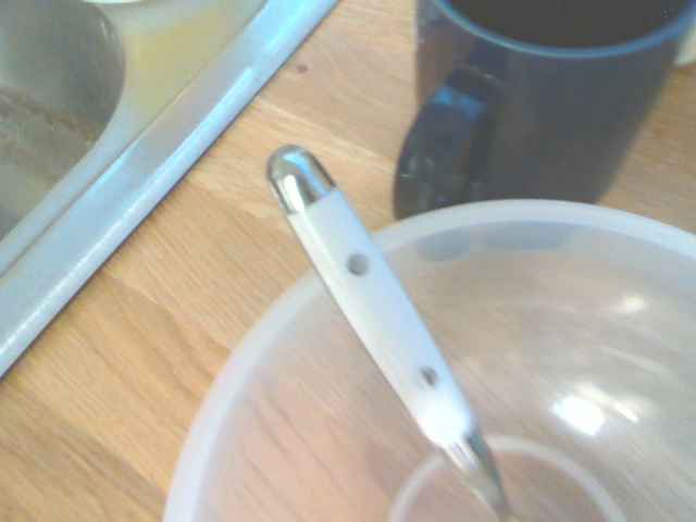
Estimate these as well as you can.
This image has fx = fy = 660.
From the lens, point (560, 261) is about 19 centimeters away.
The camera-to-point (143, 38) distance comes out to 33 centimeters.
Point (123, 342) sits 25 centimeters from the camera.
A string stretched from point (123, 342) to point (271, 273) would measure 6 centimeters.
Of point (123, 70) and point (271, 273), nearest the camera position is point (271, 273).
